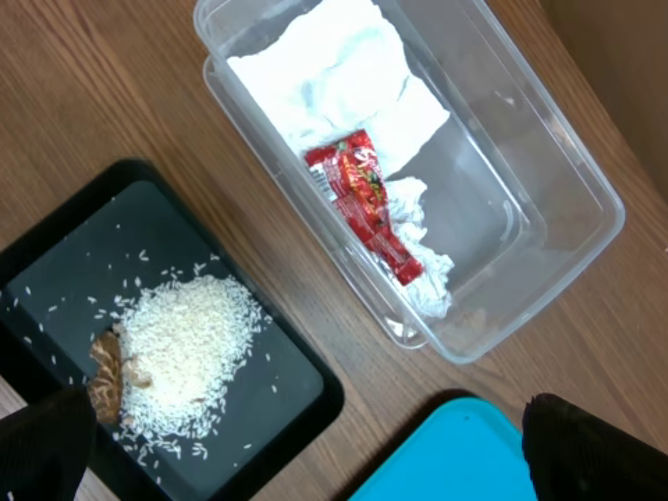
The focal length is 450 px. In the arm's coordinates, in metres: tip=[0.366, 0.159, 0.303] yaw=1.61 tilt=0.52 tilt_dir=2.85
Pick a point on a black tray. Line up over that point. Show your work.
Black tray: at (74, 259)
Spot straight below the gripper: (247, 303)
Error right in the image ~ -0.145 m
Error up in the image ~ 0.038 m
Image right, in the arm's axes = (cos(yaw), sin(yaw)) = (cos(1.61), sin(1.61)) = (-0.039, 0.999)
Image up, in the arm's axes = (-sin(yaw), cos(yaw)) = (-0.999, -0.039)
Move = error right * image right + error up * image up = -0.145 * (-0.039, 0.999) + 0.038 * (-0.999, -0.039) = (-0.032, -0.146) m
New position = tip + move = (0.366, 0.159) + (-0.032, -0.146) = (0.334, 0.013) m
Length of the move = sqrt((-0.032)**2 + (-0.146)**2) = 0.149 m
Lined up before moving (within 0.02 m)? 0.149 >= 0.02, so no
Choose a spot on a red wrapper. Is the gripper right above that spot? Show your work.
Red wrapper: at (345, 169)
Spot straight below the gripper: (247, 303)
Error right in the image ~ 0.078 m
Error up in the image ~ 0.114 m
Image right, in the arm's axes = (cos(yaw), sin(yaw)) = (cos(1.61), sin(1.61)) = (-0.039, 0.999)
Image up, in the arm's axes = (-sin(yaw), cos(yaw)) = (-0.999, -0.039)
Move = error right * image right + error up * image up = 0.078 * (-0.039, 0.999) + 0.114 * (-0.999, -0.039) = (-0.117, 0.073) m
New position = tip + move = (0.366, 0.159) + (-0.117, 0.073) = (0.249, 0.232) m
Length of the move = sqrt((-0.117)**2 + 0.073**2) = 0.138 m
Lined up (within 0.02 m)? 0.138 >= 0.02, so no
